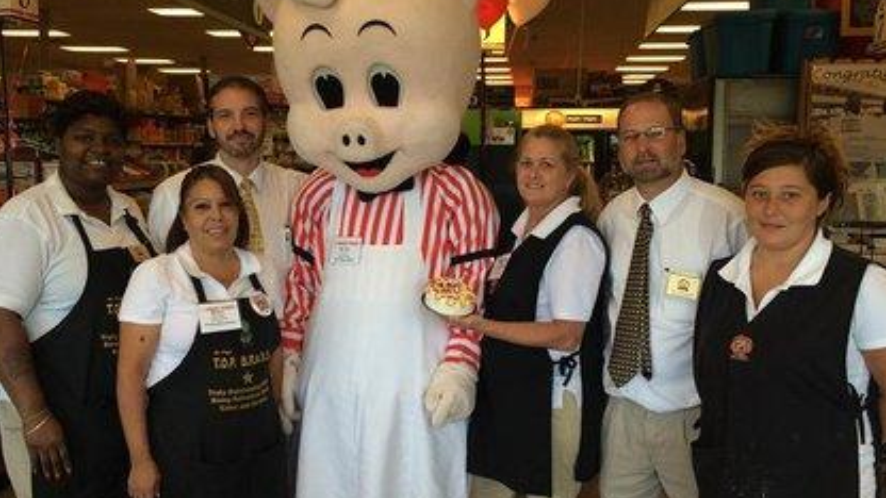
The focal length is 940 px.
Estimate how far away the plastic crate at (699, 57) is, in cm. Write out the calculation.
Endpoints: (696, 30), (699, 80)
Real size ≈ 32.6 cm
Size in pixels = √((699 - 696)² + (80 - 30)²) = 50 px
Depth = focal length × real size / size in pixels = 940 × 32.6 / 50 = 612.9 cm
